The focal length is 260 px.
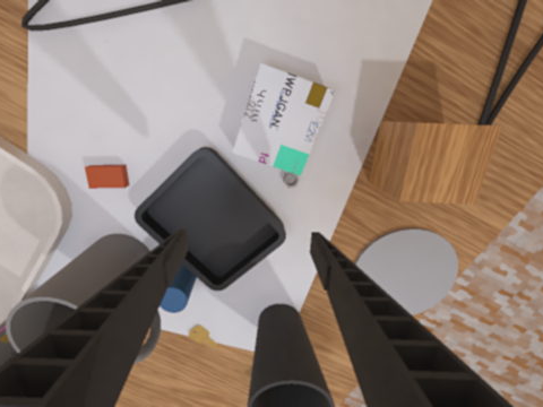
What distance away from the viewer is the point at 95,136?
221mm

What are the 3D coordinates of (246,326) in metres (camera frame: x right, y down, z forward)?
(-0.031, 0.141, 0.298)

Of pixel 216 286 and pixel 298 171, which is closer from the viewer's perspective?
pixel 298 171

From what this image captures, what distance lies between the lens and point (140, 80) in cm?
21.0

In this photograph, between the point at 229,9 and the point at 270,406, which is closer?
the point at 229,9

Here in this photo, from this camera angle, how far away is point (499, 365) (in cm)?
129.5

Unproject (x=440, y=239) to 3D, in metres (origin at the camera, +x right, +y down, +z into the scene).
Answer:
(0.162, 0.035, 0.271)

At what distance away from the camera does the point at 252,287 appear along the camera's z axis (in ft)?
0.92

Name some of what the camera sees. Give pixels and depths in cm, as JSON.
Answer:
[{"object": "nut", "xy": [291, 184], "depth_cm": 24.2}, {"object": "cup", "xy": [285, 363], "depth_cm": 21.1}, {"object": "box", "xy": [282, 119], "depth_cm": 20.3}, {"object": "cube", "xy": [432, 161], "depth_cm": 19.2}, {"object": "mug", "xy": [77, 291], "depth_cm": 17.1}, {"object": "tray", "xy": [213, 218], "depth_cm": 25.0}]

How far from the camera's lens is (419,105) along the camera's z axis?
23.3 centimetres

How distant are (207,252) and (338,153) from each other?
0.16 metres

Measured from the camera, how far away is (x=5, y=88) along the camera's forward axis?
20.3 cm

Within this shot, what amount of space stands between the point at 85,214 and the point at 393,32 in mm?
315

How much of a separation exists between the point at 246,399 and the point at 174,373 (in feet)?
0.32

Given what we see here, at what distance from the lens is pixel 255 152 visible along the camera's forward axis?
8.26 inches

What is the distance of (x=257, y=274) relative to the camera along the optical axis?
27.6cm

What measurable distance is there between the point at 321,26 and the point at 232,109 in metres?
0.09
